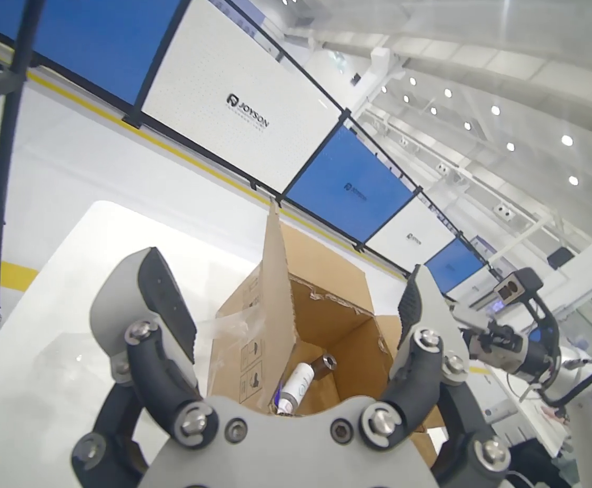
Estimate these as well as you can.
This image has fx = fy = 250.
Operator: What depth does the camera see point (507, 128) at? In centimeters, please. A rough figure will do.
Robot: I'd estimate 671 cm.
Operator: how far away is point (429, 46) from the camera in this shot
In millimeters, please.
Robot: 6501 mm or so.
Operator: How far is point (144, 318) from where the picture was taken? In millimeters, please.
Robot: Roughly 75 mm.
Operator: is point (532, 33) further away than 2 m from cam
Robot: yes
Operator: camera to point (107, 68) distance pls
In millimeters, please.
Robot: The depth is 1806 mm.
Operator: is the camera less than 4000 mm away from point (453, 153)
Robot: no
